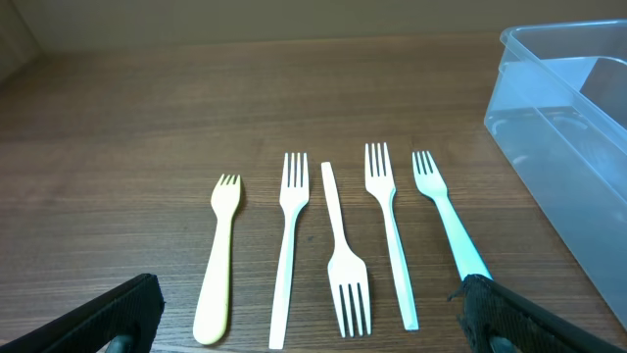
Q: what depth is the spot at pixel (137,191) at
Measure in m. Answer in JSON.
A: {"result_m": 0.314}
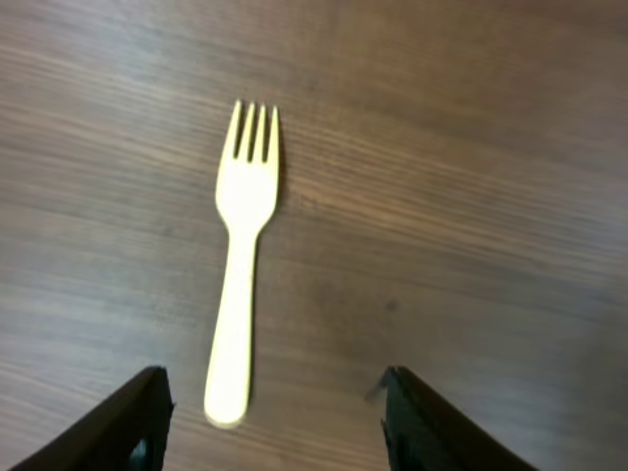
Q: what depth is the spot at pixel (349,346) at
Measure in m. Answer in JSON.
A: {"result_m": 0.216}
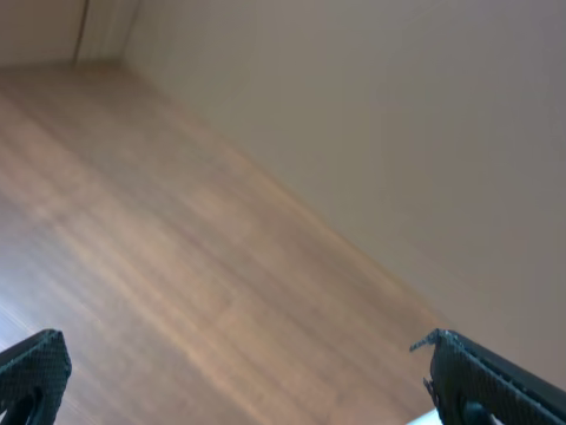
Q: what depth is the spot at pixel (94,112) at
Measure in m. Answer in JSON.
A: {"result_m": 0.556}
